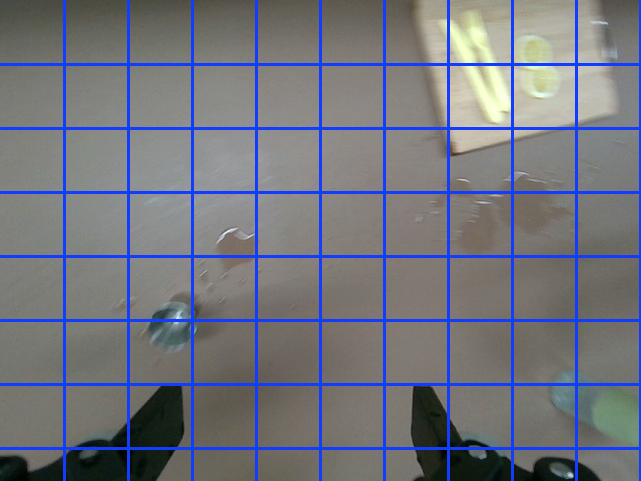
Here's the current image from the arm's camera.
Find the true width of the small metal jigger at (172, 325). 0.060 metres
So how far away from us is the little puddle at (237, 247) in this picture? 0.530 metres
